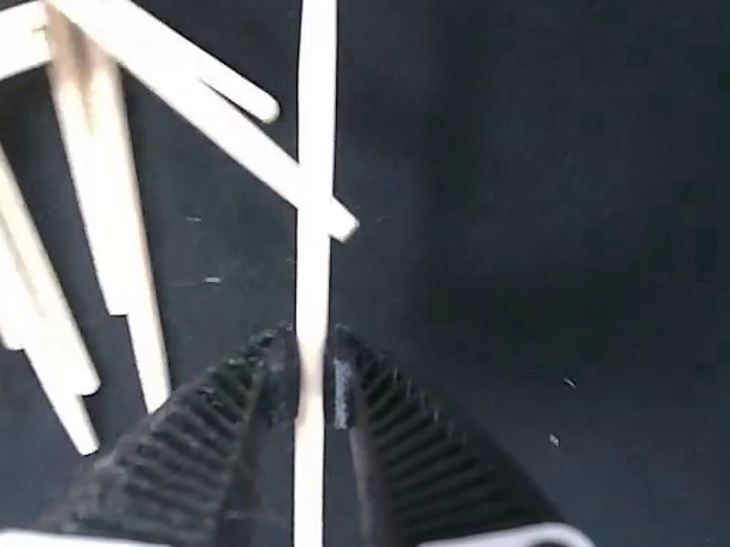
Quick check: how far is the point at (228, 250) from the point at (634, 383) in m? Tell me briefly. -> Around 0.110 m.
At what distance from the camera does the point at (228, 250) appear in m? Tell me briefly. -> 0.155 m, roughly.
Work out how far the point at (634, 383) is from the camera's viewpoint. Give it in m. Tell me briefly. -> Around 0.172 m.
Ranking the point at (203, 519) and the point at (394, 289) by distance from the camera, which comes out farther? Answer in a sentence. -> The point at (394, 289) sits farther back.
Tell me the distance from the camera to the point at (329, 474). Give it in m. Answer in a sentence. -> It's 0.174 m away.
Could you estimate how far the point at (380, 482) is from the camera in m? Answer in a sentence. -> That's 0.094 m.
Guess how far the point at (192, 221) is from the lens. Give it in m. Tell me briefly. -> About 0.152 m from the camera.
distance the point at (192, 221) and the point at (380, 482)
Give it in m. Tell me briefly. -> About 0.084 m apart.
